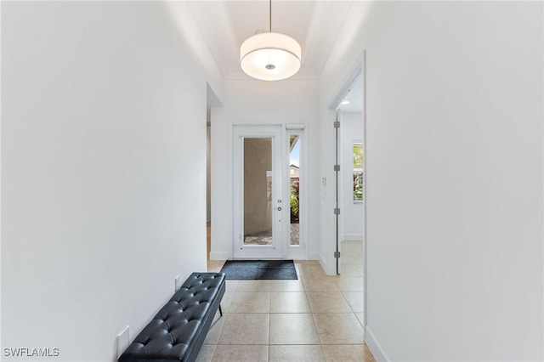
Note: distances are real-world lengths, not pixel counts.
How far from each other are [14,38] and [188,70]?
177 centimetres

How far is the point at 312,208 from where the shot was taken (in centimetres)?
428

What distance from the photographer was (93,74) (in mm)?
1196

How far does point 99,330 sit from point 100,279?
0.83ft

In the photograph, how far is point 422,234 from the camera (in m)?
1.35

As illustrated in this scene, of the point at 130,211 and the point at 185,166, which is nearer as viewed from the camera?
the point at 130,211

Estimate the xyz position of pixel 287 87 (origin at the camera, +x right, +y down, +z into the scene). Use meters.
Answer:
(0.27, -1.63, 4.30)

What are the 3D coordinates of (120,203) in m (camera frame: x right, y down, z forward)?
(-0.86, 0.13, 1.40)

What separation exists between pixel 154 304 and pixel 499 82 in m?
2.28

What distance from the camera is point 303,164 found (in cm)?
434

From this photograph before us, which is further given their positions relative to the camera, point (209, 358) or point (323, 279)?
point (323, 279)

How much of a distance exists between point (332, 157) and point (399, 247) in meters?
2.24

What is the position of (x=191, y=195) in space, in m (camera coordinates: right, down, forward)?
(-0.86, 0.16, 2.65)

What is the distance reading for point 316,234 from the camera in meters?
4.31

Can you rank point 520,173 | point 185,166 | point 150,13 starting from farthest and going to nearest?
1. point 185,166
2. point 150,13
3. point 520,173

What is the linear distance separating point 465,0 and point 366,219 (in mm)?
1543

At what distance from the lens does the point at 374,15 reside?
1.97m

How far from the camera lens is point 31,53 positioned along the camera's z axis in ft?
3.01

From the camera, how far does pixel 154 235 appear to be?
1801 mm

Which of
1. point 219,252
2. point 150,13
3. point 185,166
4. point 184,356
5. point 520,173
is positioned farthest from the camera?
point 219,252

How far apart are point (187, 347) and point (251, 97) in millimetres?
3763

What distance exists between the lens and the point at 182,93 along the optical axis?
2.38 meters
